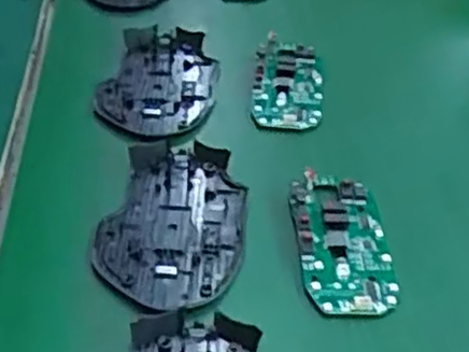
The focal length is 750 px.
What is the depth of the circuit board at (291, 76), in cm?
49.8
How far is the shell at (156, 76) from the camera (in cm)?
50.4
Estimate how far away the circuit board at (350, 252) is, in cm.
38.4
